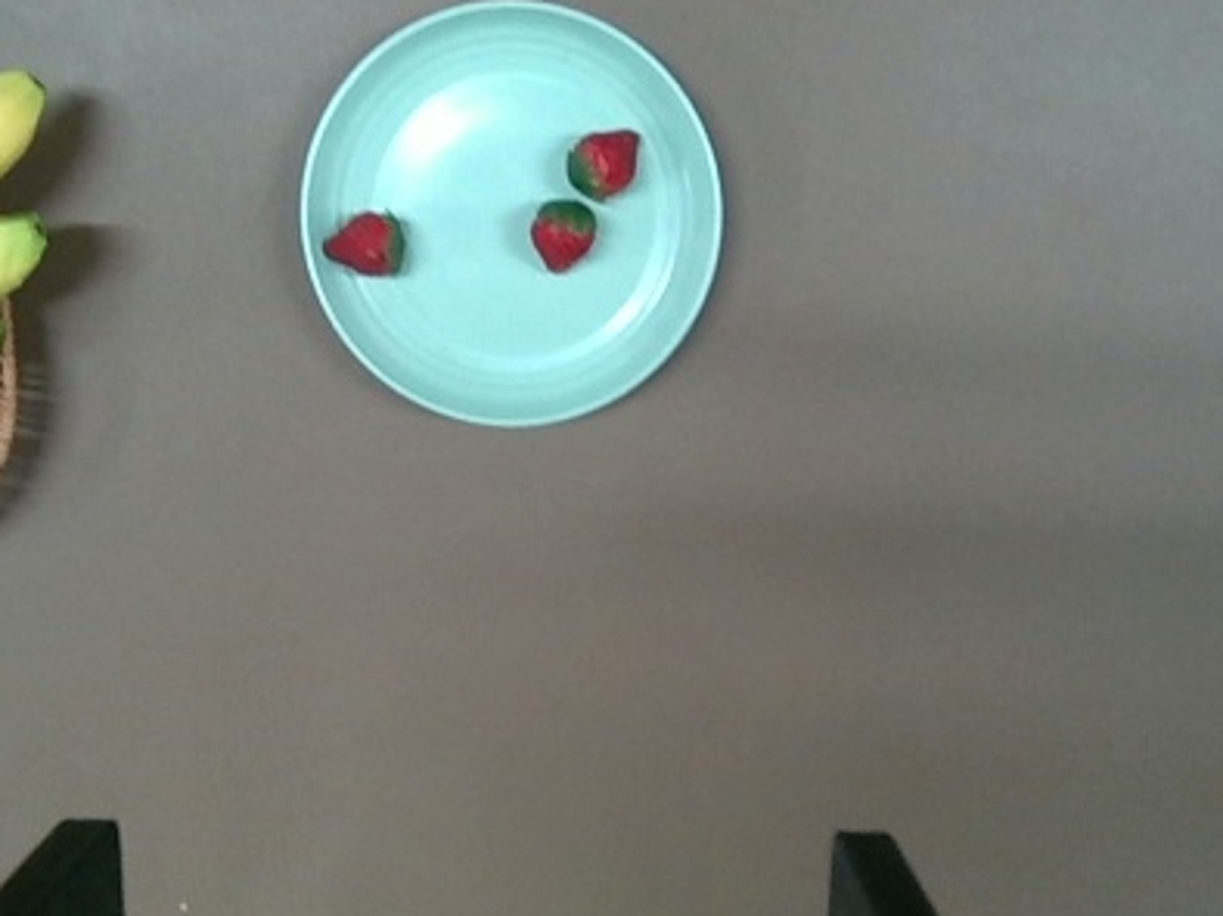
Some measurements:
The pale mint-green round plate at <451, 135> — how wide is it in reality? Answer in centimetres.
19.9 centimetres.

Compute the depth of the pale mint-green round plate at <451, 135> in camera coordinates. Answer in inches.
22.8 inches.

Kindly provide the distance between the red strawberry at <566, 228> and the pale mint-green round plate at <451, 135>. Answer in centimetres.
7.6 centimetres.

